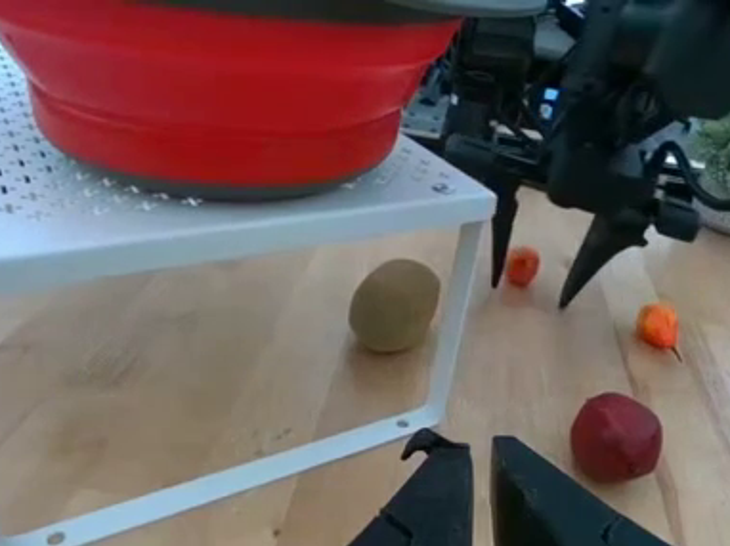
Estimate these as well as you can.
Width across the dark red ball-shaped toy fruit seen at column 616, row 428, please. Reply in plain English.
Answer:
A gripper closing on the dark red ball-shaped toy fruit seen at column 616, row 428 needs an opening of about 4.5 cm.
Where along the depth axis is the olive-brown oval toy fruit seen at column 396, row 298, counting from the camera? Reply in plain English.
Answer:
Seen from the camera, the olive-brown oval toy fruit seen at column 396, row 298 lies at a depth of 37.3 cm.
